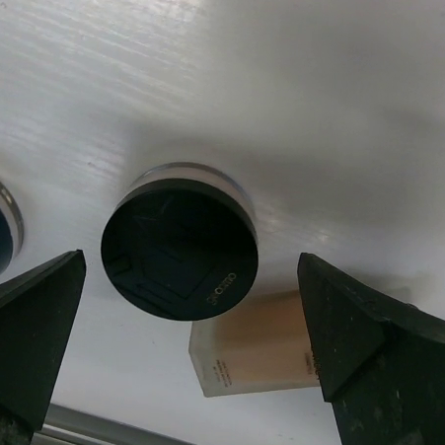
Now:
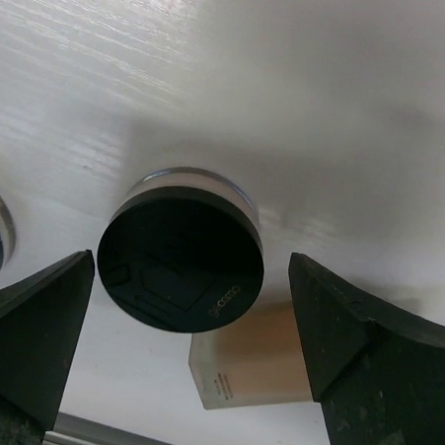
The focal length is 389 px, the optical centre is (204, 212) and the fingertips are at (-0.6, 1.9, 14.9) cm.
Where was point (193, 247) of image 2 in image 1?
[191, 236]
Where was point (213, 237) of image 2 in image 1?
[210, 226]
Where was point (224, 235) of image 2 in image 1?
[220, 224]
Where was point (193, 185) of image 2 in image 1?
[192, 177]
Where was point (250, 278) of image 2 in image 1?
[245, 266]
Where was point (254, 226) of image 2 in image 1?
[249, 217]
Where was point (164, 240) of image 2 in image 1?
[163, 229]
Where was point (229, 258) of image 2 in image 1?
[224, 246]
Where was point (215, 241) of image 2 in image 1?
[211, 230]
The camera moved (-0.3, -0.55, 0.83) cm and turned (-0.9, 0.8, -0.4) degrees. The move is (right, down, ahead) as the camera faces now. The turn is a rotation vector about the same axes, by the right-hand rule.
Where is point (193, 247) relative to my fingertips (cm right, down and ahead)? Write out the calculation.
Same point in image 1: (191, 236)
Lens distortion: small
Without the rotation = (191, 236) rotated by (0.9, -0.8, 0.4) degrees = (185, 230)
Parallax in y = 230 - 247 = -17 px
Pixels from centre = 230 - 212 = 18 px
Depth = (focal length · move down - pixels from centre · move ahead) / parallax = (389 · (-0.55) - 18 · 0.83) / (-17) = (-213.95 - 14.94) / (-17) = -228.89 / (-17) = 13.5 cm
Right of the camera = (x - centre x) · depth / focal length = (193 - 204) · 13.5 / 389 = -0.4 cm
Down from the camera = (y - centre y) · depth / focal length = (247 - 212) · 13.5 / 389 = 1.2 cm
Offset = (right, down, depth) - fingertips = (-0.4, 1.2, 13.5) - (-0.6, 1.9, 14.9) = (0.2, -0.7, -1.4) cm
Between the fingers? maybe
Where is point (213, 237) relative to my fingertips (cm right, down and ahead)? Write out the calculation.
Same point in image 1: (210, 226)
Lens distortion: small
Without the rotation = (210, 226) rotated by (0.9, -0.8, 0.4) degrees = (204, 220)
Parallax in y = 220 - 237 = -17 px
Pixels from centre = 220 - 212 = 8 px
Depth = (focal length · move down - pixels from centre · move ahead) / parallax = (389 · (-0.55) - 8 · 0.83) / (-17) = (-213.95 - 6.64) / (-17) = -220.59 / (-17) = 13.0 cm
Right of the camera = (x - centre x) · depth / focal length = (213 - 204) · 13.0 / 389 = 0.3 cm
Down from the camera = (y - centre y) · depth / focal length = (237 - 212) · 13.0 / 389 = 0.8 cm
Offset = (right, down, depth) - fingertips = (0.3, 0.8, 13.0) - (-0.6, 1.9, 14.9) = (0.9, -1.1, -1.9) cm
Between the fingers? no
